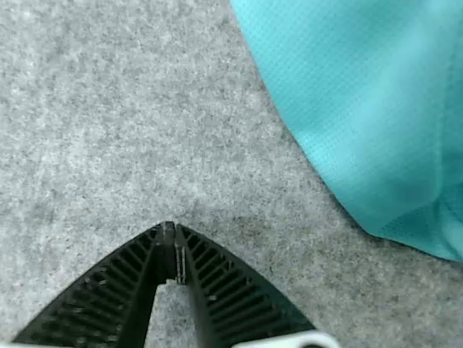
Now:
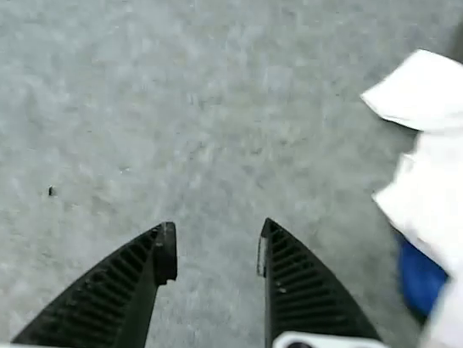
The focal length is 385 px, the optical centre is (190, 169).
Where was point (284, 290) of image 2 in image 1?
on the gripper
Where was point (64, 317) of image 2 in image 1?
on the gripper
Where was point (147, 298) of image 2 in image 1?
on the gripper
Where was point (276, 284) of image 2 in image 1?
on the gripper
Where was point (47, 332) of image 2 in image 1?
on the gripper
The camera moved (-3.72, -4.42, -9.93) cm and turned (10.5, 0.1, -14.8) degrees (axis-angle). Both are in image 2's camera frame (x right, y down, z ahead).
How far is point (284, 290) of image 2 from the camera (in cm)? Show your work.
Match in image 1: it moves with the camera, so can't triangulate
Depth ≈ 9.6 cm
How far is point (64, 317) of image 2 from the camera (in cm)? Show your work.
Match in image 1: it moves with the camera, so can't triangulate
Depth ≈ 8.6 cm
